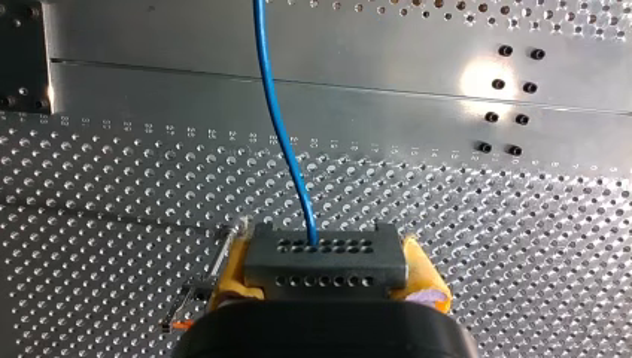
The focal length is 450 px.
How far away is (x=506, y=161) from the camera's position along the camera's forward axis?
0.446m

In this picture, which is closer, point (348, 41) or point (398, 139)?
point (348, 41)

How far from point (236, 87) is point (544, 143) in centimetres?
30.4

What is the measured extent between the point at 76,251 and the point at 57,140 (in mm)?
117

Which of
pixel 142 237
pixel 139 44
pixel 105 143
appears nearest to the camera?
pixel 139 44

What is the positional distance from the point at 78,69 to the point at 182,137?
110 millimetres

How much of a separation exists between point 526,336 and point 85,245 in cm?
49.2

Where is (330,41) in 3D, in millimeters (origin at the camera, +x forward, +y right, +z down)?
(410, 11, -137)

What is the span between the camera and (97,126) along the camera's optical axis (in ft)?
1.418

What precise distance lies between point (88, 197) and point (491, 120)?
404mm

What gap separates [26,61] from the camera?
409 mm

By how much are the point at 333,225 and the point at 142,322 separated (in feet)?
0.787

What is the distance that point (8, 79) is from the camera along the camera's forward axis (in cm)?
41.4

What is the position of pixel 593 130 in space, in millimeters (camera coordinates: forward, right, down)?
(437, 268, -59)

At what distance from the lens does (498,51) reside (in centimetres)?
41.3

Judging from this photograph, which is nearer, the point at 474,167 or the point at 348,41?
the point at 348,41

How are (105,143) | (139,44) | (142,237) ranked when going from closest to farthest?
(139,44) → (105,143) → (142,237)

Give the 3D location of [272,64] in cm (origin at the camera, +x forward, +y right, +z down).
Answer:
(41.6, -4.3, -11.7)

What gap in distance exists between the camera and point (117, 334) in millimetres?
505

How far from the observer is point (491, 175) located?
45.1 cm

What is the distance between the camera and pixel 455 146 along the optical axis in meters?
0.441

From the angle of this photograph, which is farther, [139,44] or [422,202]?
[422,202]

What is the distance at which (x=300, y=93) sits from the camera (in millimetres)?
424
